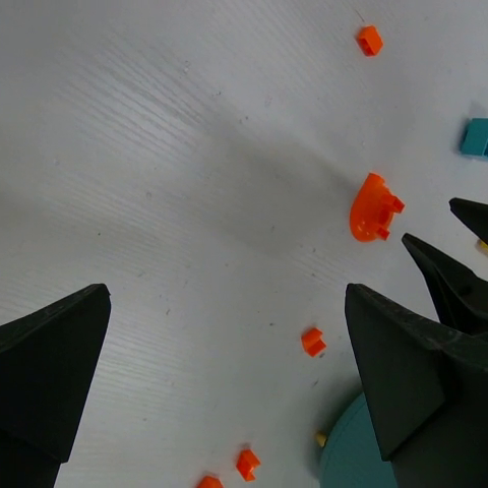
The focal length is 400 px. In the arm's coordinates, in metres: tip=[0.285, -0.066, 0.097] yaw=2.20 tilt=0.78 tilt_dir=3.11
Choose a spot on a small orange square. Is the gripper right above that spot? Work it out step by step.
Small orange square: pixel (371, 43)
Spot straight below the gripper: (146, 239)
Gap right in the picture ≈ 0.157 m
Gap up in the picture ≈ 0.111 m
Picture right, in the arm's axes = (cos(yaw), sin(yaw)) = (cos(2.20), sin(2.20)) = (-0.589, 0.808)
Picture up, in the arm's axes = (-sin(yaw), cos(yaw)) = (-0.808, -0.589)
Move = gap right × picture right + gap up × picture up = 0.157 × (-0.589, 0.808) + 0.111 × (-0.808, -0.589) = (-0.182, 0.061) m
New position = tip + move = (0.285, -0.066) + (-0.182, 0.061) = (0.103, -0.005) m
Distance to move = √((-0.182)² + 0.061²) = 0.192 m
Lined up (within 0.02 m)? 0.192 ≥ 0.02, so no
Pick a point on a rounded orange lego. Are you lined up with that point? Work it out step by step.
Rounded orange lego: pixel (375, 205)
Spot straight below the gripper: (146, 239)
Gap right in the picture ≈ 0.177 m
Gap up in the picture ≈ 0.001 m
Picture right, in the arm's axes = (cos(yaw), sin(yaw)) = (cos(2.20), sin(2.20)) = (-0.589, 0.808)
Picture up, in the arm's axes = (-sin(yaw), cos(yaw)) = (-0.808, -0.589)
Move = gap right × picture right + gap up × picture up = 0.177 × (-0.589, 0.808) + 0.001 × (-0.808, -0.589) = (-0.105, 0.142) m
New position = tip + move = (0.285, -0.066) + (-0.105, 0.142) = (0.180, 0.076) m
Distance to move = √((-0.105)² + 0.142²) = 0.177 m
Lined up (within 0.02 m)? 0.177 ≥ 0.02, so no
